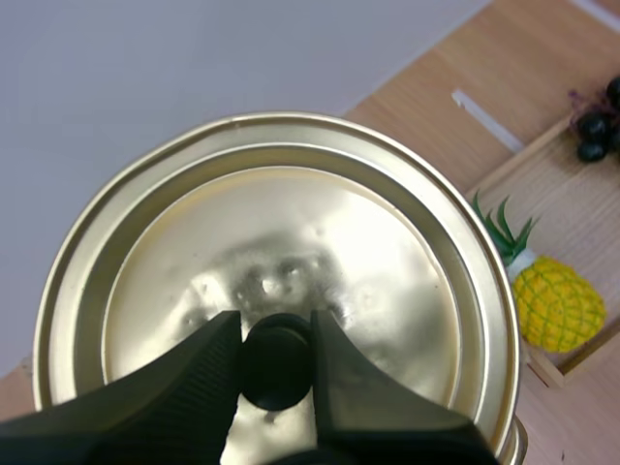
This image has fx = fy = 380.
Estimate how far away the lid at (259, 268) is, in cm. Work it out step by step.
Actual size ≈ 16.1 cm
Endpoints: (61, 248), (509, 295)
Size in the image = √((509 - 61)² + (295 - 248)²) = 450 px
Distance = focal length · actual size / size in the image = 380 · 16.1 / 450 = 13.6 cm
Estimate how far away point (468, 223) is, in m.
0.13
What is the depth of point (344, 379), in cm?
7.2
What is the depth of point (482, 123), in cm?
36.7
